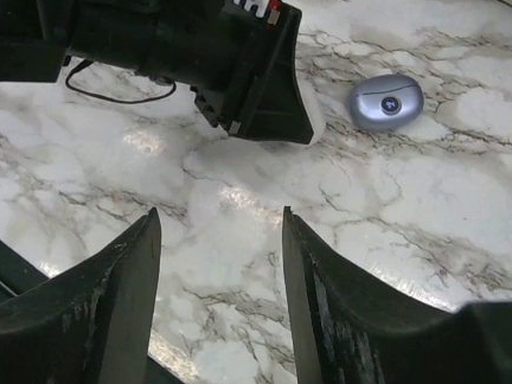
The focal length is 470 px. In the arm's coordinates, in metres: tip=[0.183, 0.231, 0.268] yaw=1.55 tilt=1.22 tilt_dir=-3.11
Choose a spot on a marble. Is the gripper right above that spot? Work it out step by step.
Marble: at (481, 202)
Spot straight below the gripper: (274, 292)
Offset right in the picture ≈ 0.175 m
Offset up in the picture ≈ 0.069 m
Picture right, in the arm's axes = (cos(yaw), sin(yaw)) = (cos(1.55), sin(1.55)) = (0.021, 1.000)
Picture up, in the arm's axes = (-sin(yaw), cos(yaw)) = (-1.000, 0.021)
Move = offset right * picture right + offset up * picture up = 0.175 * (0.021, 1.000) + 0.069 * (-1.000, 0.021) = (-0.065, 0.176) m
Goal = tip + move = (0.183, 0.231) + (-0.065, 0.176) = (0.118, 0.407) m
Distance to move = sqrt((-0.065)^2 + 0.176^2) = 0.188 m
Lined up (within 0.02 m)? 0.188 >= 0.02, so no
